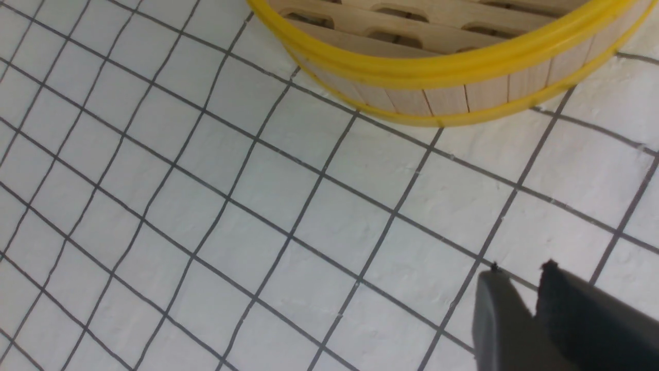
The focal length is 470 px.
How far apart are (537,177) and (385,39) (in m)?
0.106

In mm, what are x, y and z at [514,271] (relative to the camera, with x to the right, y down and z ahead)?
(86, 38, 229)

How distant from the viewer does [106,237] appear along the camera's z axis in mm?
317

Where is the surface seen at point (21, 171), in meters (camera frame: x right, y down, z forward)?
(-0.241, -0.017, 0.356)

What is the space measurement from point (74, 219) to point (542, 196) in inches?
11.94

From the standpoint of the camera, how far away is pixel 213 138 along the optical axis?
0.996 feet

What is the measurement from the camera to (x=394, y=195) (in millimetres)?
257

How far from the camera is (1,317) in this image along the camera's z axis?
333 mm

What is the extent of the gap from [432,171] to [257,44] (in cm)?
14.5

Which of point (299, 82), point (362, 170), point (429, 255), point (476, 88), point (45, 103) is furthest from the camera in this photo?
point (45, 103)

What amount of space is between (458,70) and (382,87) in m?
0.036

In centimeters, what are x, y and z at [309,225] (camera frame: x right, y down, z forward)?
(-1.7, 1.8, 27.0)

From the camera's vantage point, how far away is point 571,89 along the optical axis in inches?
9.33

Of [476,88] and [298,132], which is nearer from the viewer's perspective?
[476,88]

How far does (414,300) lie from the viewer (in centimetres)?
24.2

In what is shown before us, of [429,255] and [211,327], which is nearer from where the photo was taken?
[429,255]

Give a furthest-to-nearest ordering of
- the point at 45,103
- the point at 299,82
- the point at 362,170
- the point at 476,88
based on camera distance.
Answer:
1. the point at 45,103
2. the point at 299,82
3. the point at 362,170
4. the point at 476,88

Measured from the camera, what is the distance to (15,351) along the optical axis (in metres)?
0.323

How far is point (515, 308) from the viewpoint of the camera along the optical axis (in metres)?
0.092

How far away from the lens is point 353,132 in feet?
0.895

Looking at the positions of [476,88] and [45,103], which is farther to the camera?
[45,103]

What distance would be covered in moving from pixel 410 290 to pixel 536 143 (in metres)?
0.099

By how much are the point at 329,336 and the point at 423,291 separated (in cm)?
5.7
